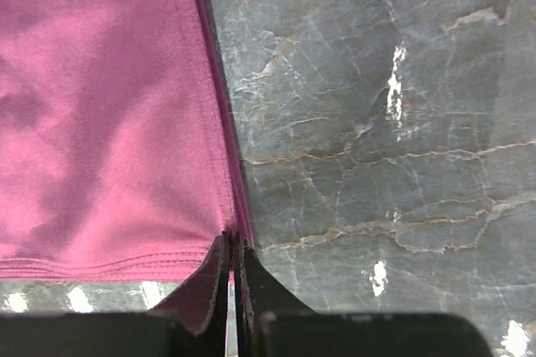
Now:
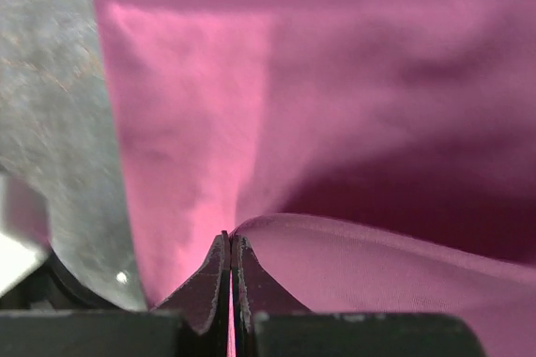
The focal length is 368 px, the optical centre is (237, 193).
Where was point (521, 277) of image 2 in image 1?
out of view
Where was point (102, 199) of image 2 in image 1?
out of view
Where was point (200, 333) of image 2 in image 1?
on the gripper
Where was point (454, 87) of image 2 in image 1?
out of view
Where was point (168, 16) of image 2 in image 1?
out of view
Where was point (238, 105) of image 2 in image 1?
out of view
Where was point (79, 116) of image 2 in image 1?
out of view
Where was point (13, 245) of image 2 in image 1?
out of view
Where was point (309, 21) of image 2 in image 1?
out of view
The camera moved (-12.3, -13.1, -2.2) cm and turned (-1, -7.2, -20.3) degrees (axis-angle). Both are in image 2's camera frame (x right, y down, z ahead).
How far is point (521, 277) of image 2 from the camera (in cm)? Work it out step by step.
Same point in image 1: out of view, so can't triangulate
Depth by eye ≈ 12.9 cm
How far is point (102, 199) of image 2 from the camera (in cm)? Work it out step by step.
Same point in image 1: out of view, so can't triangulate
Depth by eye ≈ 26.4 cm
